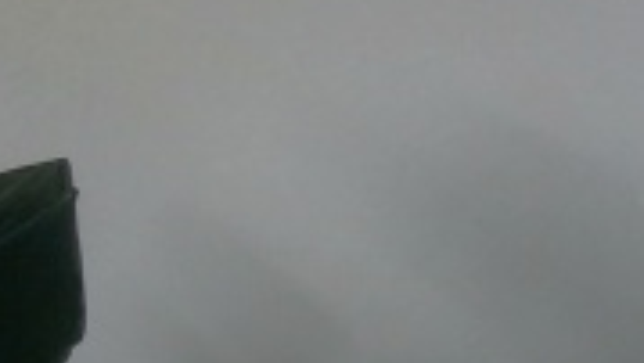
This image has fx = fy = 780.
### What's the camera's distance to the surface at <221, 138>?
16.9 centimeters

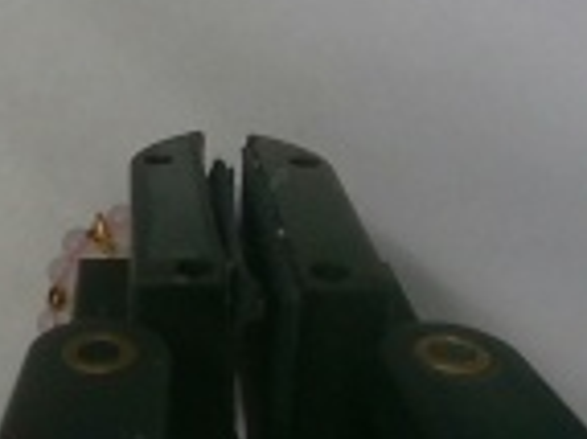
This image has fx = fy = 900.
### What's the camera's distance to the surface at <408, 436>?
6.7 centimeters

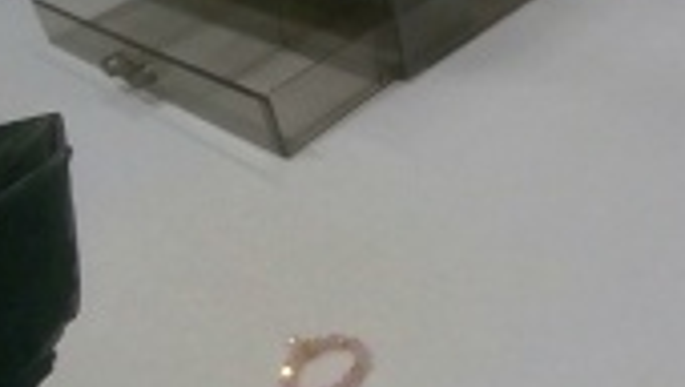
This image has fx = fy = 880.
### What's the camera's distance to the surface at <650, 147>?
33.5 centimeters

